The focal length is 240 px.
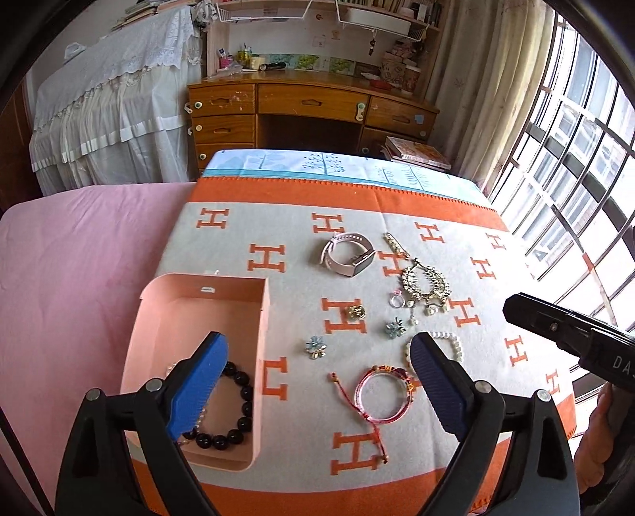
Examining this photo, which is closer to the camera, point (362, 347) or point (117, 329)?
point (362, 347)

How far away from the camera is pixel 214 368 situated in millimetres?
93

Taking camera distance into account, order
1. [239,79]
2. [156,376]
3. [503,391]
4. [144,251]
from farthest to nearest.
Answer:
[239,79]
[144,251]
[503,391]
[156,376]

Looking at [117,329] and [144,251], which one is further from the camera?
[144,251]

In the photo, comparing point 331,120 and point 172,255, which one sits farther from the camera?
point 331,120

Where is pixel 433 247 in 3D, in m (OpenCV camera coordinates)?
(0.187, -0.035, 0.357)

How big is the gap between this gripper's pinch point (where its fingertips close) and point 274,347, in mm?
125

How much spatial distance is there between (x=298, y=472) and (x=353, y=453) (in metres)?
0.054

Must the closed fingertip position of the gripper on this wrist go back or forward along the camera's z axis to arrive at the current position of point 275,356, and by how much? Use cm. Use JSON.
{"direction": "forward", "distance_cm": 10.3}

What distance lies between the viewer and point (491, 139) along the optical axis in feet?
1.888

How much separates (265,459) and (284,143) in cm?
143.4

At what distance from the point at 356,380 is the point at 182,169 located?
138.3 centimetres

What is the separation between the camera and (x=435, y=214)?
40.9 cm

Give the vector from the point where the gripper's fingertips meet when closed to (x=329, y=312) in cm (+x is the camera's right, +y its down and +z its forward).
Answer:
(1.5, 1.4, 14.0)

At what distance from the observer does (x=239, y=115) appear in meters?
0.931

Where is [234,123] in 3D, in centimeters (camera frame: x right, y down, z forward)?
(-38.7, -68.7, 96.1)

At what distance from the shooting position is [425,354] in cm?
9.4

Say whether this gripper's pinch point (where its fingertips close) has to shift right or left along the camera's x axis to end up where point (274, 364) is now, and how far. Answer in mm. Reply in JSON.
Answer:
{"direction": "left", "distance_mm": 41}

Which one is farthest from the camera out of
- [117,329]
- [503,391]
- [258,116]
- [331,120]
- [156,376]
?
[331,120]

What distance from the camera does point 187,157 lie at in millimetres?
1130

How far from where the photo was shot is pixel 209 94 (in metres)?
0.819

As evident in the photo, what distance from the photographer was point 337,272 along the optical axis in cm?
30.1

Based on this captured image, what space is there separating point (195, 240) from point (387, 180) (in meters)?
0.378

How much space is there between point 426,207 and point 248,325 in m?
0.373

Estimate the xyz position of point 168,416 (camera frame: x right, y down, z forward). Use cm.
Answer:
(-4.7, 4.7, 5.7)

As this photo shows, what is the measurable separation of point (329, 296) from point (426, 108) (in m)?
1.089

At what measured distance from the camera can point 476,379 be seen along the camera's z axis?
234mm
